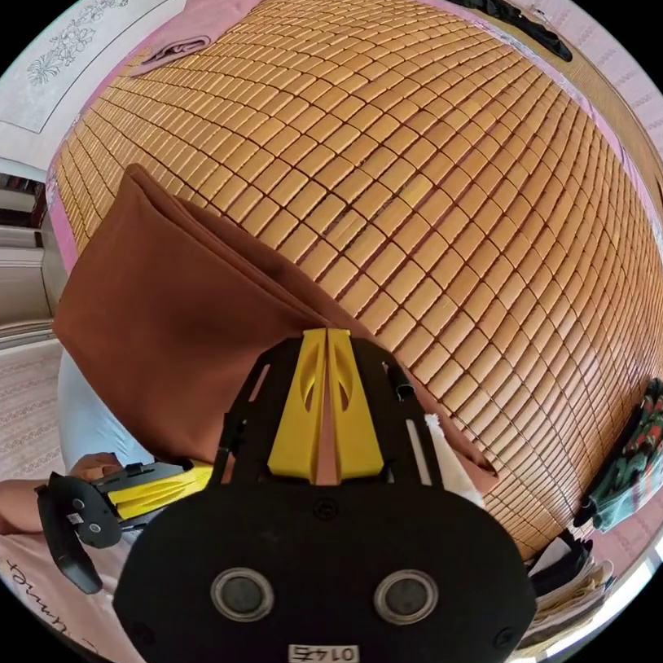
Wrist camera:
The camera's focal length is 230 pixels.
I need to know which is nearer the camera, the point at 376,432 or the point at 212,516. -> The point at 212,516.
How far is the point at 456,190 from the point at 450,373? Give it in mm. -> 186 millimeters.
How far off is the point at 456,190 from whoever took this picture? Give it in mm. -> 186 millimeters.
Please report the distance between the lens and the point at 489,349. Give it in mm. -> 203 millimeters.
Can you tell how far the point at 232,220 is from the camera? Give it in mm. -> 199 millimeters.
Depth of the point at 450,373 from the viewer? Give it in mm. -> 207 millimeters.
